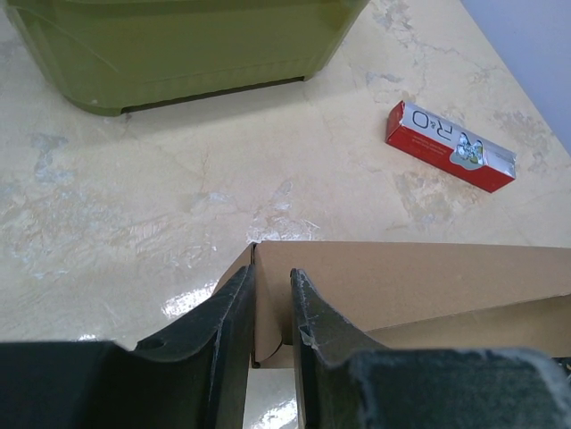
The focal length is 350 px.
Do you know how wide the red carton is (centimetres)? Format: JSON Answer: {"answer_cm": 6.0}
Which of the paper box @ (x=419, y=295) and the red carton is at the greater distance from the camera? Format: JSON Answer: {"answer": "red carton"}
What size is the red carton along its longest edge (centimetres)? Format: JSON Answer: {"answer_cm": 19.2}
